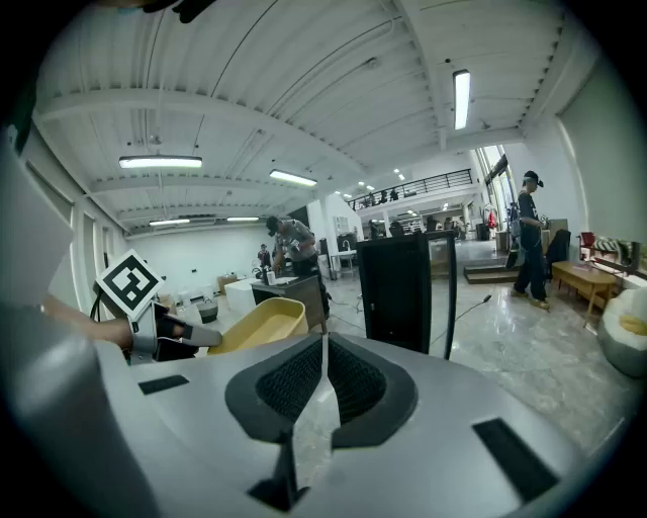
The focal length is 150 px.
1. Given point (233, 205) and the container at pixel (258, 323), return the one closer to the camera.
container at pixel (258, 323)
2. closest to cam between point (397, 164) and the fridge at pixel (403, 288)?
fridge at pixel (403, 288)
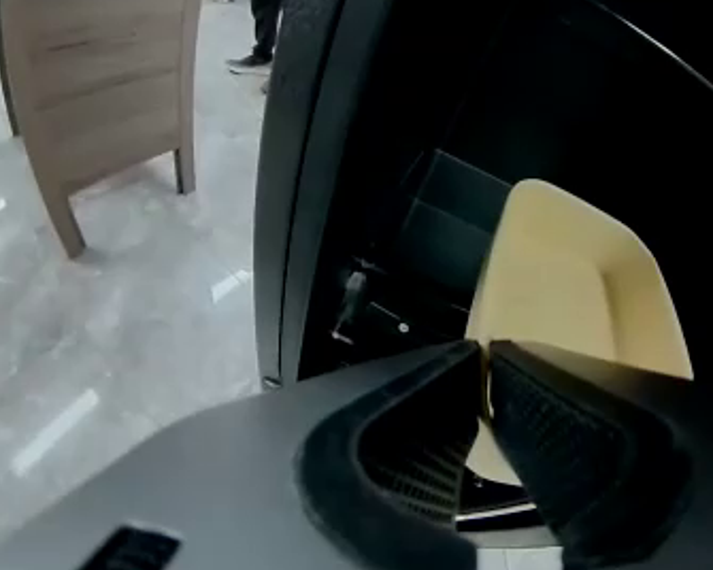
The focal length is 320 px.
3. Given point (175, 207) and the container at pixel (579, 283), return the one closer to the camera.
container at pixel (579, 283)
4. closest to cam between point (271, 303) and point (407, 375)?
point (407, 375)
